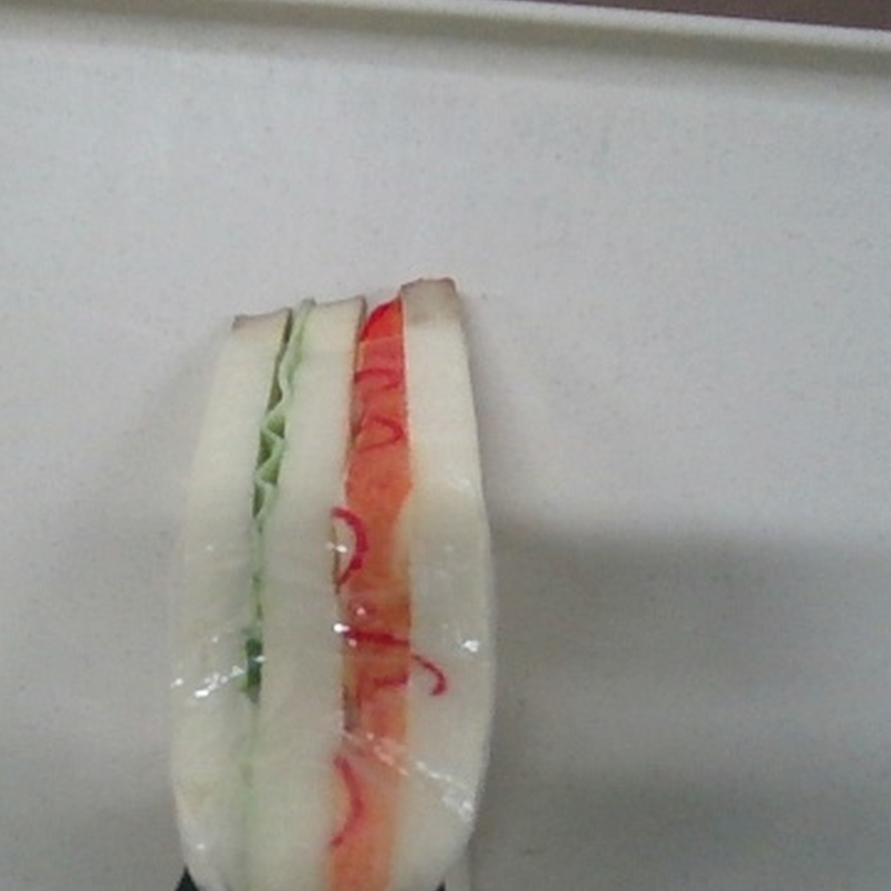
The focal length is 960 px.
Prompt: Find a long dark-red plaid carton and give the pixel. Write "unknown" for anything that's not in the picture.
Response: unknown

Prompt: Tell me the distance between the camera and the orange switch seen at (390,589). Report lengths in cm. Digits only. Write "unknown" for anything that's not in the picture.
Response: unknown

